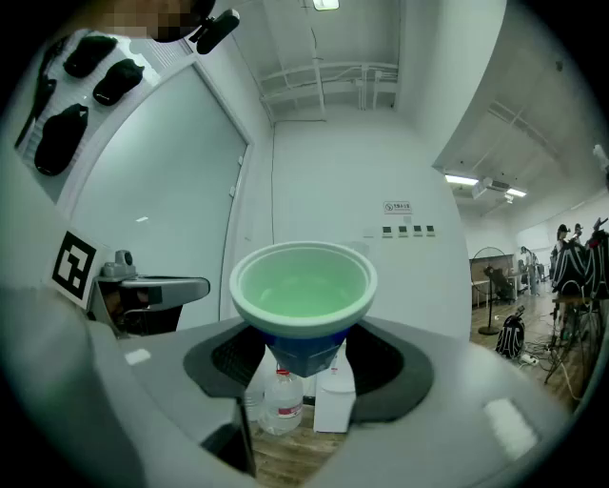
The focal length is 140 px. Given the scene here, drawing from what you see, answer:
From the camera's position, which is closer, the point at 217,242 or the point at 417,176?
the point at 217,242

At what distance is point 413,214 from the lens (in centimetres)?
106.4

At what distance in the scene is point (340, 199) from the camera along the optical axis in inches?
47.41

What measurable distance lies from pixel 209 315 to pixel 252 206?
3.182 feet

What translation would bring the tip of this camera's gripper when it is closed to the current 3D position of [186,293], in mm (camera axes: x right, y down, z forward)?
(-130, 5, 28)

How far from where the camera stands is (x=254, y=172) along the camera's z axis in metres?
1.294

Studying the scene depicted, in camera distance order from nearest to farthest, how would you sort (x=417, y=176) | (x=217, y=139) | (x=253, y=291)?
(x=253, y=291)
(x=217, y=139)
(x=417, y=176)

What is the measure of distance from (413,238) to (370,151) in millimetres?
988

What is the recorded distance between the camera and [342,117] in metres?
1.472

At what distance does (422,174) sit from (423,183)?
0.350 ft

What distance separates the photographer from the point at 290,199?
1281 mm

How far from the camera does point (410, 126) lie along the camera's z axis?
1.287m

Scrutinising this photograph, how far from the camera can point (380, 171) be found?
120.9 centimetres

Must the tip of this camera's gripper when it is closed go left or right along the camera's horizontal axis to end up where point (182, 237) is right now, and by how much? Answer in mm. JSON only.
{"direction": "left", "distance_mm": 687}

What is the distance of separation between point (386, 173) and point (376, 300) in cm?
114.8

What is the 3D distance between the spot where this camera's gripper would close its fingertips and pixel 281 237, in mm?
1126

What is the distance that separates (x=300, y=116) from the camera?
157.8cm

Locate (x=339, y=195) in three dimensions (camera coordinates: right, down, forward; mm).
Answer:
(305, -418, 1213)

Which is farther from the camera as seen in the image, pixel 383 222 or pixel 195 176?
pixel 383 222

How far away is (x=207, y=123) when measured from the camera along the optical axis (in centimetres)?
74.0

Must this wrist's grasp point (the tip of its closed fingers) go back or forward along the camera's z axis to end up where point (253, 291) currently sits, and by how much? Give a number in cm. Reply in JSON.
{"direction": "back", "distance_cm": 2.0}

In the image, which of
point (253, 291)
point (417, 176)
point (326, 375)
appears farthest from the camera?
point (417, 176)

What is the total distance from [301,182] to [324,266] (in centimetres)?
134.8

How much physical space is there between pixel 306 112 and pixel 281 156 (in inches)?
35.81

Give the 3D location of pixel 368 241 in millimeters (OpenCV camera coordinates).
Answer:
(509, -13, 1085)

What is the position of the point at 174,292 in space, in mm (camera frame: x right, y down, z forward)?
(-144, 54, 122)

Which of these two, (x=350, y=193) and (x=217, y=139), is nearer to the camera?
(x=217, y=139)
